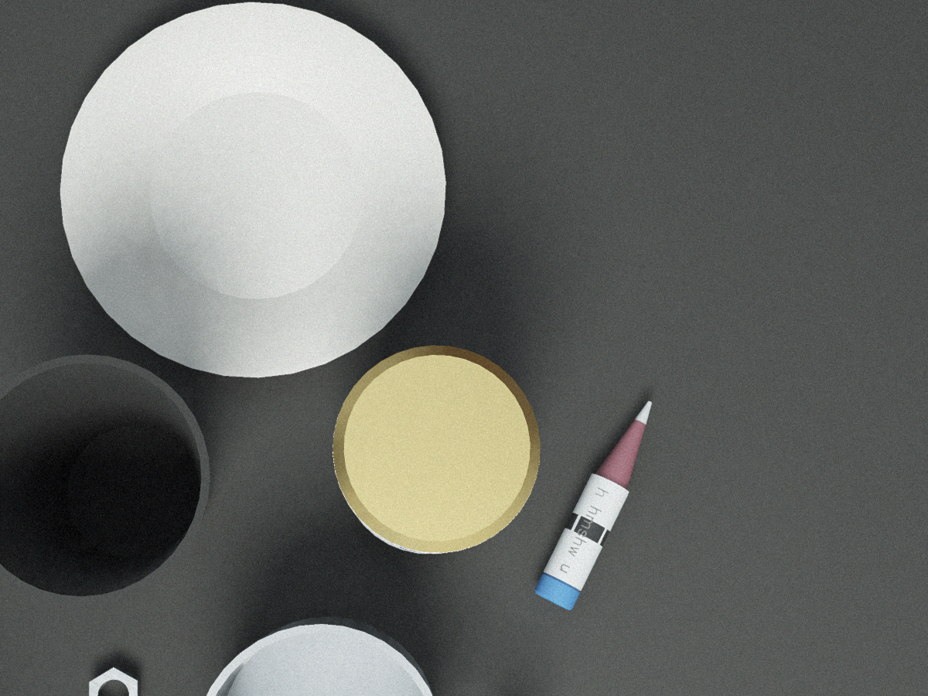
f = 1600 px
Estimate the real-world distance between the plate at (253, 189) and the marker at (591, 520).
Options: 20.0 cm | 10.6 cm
20.0 cm
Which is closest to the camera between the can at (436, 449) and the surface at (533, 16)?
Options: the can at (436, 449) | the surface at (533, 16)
the can at (436, 449)
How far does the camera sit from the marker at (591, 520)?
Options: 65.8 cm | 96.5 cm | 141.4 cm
65.8 cm
